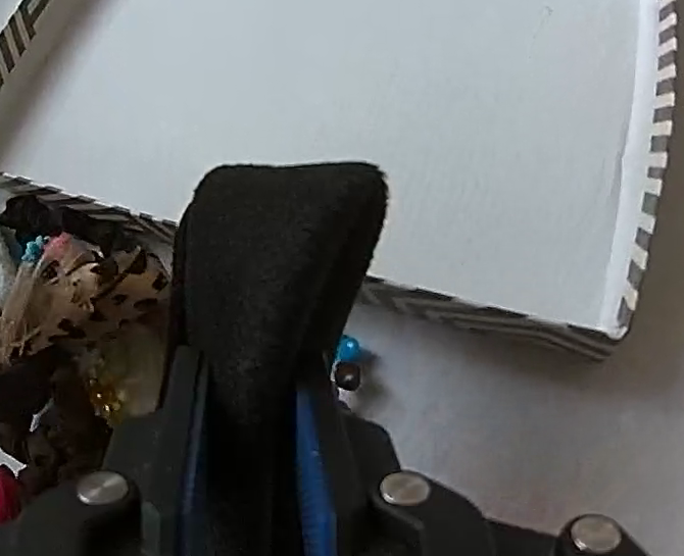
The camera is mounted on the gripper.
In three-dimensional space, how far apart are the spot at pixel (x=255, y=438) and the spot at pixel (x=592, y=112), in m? 0.192
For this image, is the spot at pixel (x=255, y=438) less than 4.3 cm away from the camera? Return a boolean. false
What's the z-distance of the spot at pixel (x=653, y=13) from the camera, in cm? 22.4
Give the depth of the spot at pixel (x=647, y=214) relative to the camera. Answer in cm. 18.0
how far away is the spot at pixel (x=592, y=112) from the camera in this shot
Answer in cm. 23.0
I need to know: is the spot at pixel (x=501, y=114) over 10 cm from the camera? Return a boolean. true
